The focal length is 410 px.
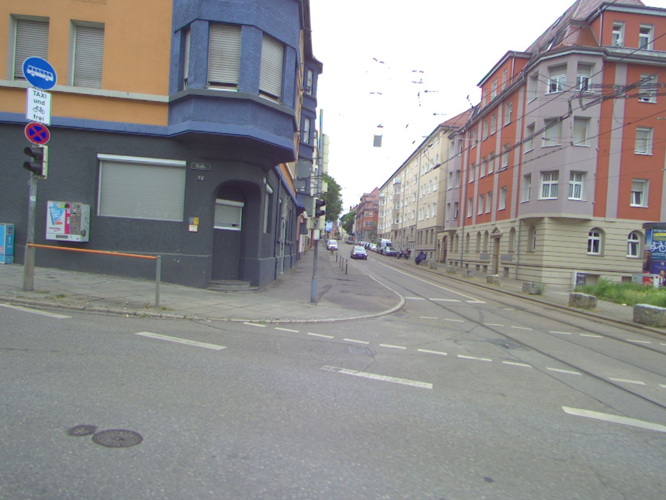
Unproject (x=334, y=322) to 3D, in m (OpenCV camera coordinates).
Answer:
(0.05, 1.64, 9.60)

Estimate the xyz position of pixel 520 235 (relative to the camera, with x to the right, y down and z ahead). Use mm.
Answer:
(13642, -1035, 29156)

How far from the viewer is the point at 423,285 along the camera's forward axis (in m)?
22.3

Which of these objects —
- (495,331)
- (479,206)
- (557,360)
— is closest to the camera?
(557,360)

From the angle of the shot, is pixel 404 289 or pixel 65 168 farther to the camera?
pixel 404 289

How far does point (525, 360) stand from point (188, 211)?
9610 mm

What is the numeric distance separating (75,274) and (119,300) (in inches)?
143

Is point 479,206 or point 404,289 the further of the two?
point 479,206

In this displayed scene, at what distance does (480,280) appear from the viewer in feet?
88.4

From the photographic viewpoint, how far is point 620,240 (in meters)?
26.0

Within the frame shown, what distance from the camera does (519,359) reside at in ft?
22.9

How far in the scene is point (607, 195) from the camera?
26.0 m

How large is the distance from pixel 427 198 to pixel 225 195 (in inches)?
1870

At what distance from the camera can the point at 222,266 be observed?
1320cm

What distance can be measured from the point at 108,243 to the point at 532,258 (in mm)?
25167

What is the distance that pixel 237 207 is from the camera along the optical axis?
531 inches

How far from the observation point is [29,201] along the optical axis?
12.1m

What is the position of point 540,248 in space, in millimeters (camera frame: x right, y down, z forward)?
(13683, -117, 26461)

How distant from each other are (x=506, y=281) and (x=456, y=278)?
349 centimetres

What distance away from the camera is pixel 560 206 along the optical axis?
25.4 metres

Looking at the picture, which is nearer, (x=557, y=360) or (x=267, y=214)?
(x=557, y=360)

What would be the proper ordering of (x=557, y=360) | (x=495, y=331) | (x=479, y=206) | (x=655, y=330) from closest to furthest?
1. (x=557, y=360)
2. (x=495, y=331)
3. (x=655, y=330)
4. (x=479, y=206)

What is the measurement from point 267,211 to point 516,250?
2122cm
